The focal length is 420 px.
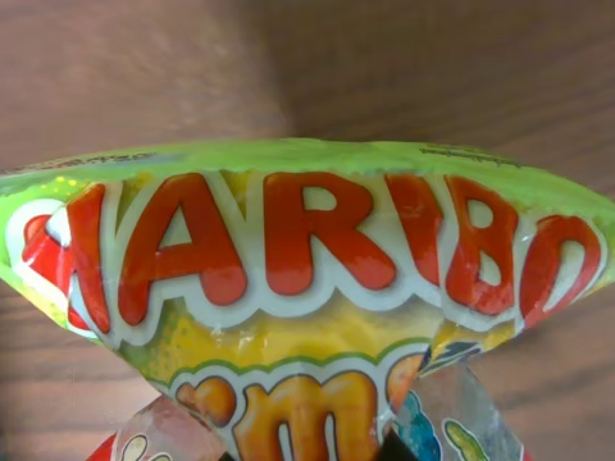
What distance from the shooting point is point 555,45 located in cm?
13.3

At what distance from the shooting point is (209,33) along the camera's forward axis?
0.477ft

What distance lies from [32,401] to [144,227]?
170mm

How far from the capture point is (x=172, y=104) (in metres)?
0.151

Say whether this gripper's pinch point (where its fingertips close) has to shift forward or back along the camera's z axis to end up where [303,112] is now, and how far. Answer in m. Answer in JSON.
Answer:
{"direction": "forward", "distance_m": 0.052}

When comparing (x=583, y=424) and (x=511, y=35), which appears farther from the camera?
(x=583, y=424)

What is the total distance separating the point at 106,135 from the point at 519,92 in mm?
148

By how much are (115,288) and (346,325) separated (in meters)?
0.036

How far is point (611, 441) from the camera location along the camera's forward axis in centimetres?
15.5

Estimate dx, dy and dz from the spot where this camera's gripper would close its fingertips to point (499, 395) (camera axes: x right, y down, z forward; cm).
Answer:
(7.1, 2.9, 6.2)

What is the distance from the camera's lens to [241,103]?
148 millimetres

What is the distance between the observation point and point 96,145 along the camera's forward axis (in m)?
0.157

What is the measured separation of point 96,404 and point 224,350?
0.153 meters

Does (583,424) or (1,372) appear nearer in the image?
(583,424)

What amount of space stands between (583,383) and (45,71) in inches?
9.14

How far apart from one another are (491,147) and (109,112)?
0.138m

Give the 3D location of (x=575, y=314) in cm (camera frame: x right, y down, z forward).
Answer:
(9.7, 3.0, 14.8)

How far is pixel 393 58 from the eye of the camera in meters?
0.140

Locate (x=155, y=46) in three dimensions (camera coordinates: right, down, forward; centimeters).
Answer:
(-5.4, -6.6, 14.8)

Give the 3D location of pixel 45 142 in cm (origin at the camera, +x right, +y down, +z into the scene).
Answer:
(-10.0, -3.4, 16.0)

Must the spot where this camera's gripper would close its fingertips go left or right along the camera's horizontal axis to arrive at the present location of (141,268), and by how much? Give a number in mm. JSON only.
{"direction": "left", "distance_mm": 27}

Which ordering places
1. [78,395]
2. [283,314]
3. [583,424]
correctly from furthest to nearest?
[78,395]
[583,424]
[283,314]

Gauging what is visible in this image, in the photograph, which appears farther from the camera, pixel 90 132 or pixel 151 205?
pixel 90 132

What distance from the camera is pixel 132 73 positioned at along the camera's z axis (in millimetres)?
151

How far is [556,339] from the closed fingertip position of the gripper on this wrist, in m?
0.106

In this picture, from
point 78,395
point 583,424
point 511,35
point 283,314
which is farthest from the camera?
point 78,395

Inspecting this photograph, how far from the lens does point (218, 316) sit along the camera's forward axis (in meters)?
0.061
